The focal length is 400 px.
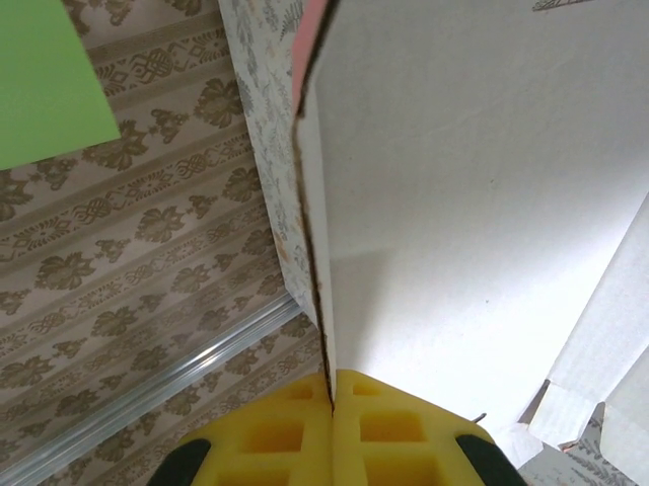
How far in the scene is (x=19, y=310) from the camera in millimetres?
514

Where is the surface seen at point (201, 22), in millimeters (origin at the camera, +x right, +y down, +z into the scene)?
(-138, -240, 428)

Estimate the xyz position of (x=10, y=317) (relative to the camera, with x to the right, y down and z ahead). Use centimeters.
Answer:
(-41.6, 9.8, 51.4)

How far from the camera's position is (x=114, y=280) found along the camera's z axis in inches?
22.82

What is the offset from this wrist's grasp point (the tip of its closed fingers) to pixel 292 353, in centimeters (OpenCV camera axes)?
(-7.5, 19.9, 74.0)

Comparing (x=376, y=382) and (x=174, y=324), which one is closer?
(x=376, y=382)

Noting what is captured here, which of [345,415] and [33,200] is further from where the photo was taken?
[33,200]

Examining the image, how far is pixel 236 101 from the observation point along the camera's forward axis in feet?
1.691

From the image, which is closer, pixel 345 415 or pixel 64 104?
pixel 345 415

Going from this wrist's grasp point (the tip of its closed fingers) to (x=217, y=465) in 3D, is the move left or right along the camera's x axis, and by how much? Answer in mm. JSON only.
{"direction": "left", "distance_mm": 17}

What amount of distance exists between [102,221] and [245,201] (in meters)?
0.210

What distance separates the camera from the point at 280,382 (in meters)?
0.797

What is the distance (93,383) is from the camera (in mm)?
689

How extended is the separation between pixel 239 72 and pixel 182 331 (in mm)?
501

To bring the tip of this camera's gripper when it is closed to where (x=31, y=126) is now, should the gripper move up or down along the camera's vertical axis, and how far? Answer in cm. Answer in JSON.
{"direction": "up", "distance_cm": 7.7}

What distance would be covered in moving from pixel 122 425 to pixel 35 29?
0.816 meters

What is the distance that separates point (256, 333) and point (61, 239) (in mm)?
451

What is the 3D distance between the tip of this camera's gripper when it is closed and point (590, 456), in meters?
0.282

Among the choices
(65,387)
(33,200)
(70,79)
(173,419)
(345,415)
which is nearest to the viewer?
(345,415)

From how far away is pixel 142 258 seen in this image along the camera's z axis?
585 millimetres

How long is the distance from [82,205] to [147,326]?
0.929 feet

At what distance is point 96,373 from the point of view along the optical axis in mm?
677

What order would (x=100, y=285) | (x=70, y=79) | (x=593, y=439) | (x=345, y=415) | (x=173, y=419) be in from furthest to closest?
(x=173, y=419) → (x=100, y=285) → (x=593, y=439) → (x=70, y=79) → (x=345, y=415)

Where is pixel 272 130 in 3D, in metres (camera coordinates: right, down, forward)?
(-0.064, -0.131, 0.461)

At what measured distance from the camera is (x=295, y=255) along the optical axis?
2.120ft

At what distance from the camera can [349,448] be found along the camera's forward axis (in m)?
0.061

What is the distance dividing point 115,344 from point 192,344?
16.1 cm
